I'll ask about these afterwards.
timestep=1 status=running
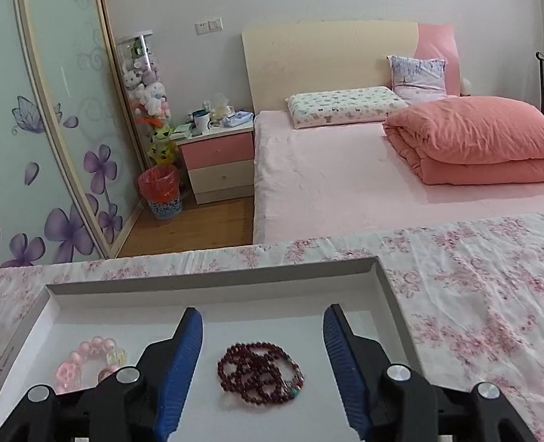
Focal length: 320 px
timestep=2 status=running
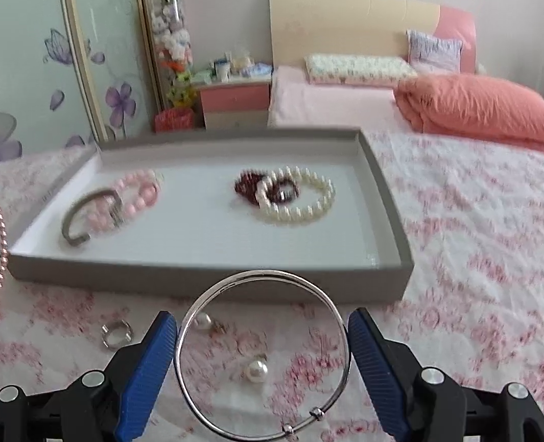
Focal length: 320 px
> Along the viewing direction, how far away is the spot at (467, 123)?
92.5 cm.
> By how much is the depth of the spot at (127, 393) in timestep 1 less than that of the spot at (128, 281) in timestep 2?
12.4 cm.
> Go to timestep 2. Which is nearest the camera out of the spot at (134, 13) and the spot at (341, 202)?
The spot at (341, 202).
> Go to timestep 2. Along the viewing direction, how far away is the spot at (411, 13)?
164.4 cm.
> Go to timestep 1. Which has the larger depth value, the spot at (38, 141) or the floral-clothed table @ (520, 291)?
The spot at (38, 141).
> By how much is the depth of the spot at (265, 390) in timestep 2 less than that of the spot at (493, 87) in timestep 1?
175.7 cm.
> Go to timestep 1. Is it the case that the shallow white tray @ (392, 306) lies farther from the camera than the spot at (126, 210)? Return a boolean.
False
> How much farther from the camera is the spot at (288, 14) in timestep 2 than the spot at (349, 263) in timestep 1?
149.9 cm.
